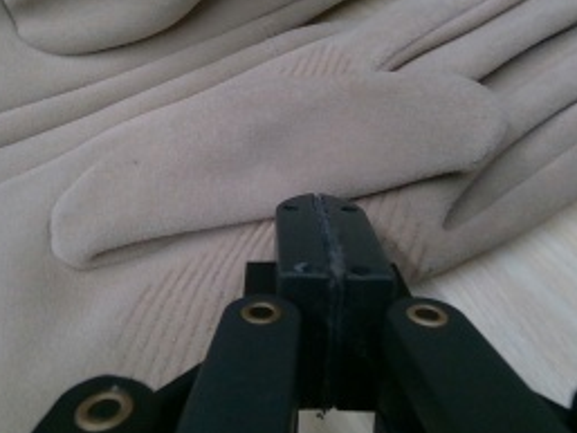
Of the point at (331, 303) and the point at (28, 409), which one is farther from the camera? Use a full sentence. In terms of distance to the camera, between the point at (28, 409) and the point at (331, 303) the larger belongs to the point at (28, 409).
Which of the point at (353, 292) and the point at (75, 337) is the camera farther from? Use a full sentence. Of the point at (353, 292) and the point at (75, 337), the one farther from the camera is the point at (75, 337).
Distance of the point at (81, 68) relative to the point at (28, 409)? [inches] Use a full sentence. The 3D distance between the point at (28, 409) and the point at (81, 68) comes to 4.1 in.
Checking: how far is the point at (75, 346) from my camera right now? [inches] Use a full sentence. Measured from the camera, the point at (75, 346) is 4.0 in away.
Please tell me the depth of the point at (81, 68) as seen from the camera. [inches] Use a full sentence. The point at (81, 68) is at a depth of 6.1 in.
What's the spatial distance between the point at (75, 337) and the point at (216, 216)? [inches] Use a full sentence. The vector from the point at (75, 337) to the point at (216, 216) has a length of 1.6 in.
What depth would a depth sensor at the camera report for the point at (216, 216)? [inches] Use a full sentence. In this image, the depth of the point at (216, 216) is roughly 4.1 in.
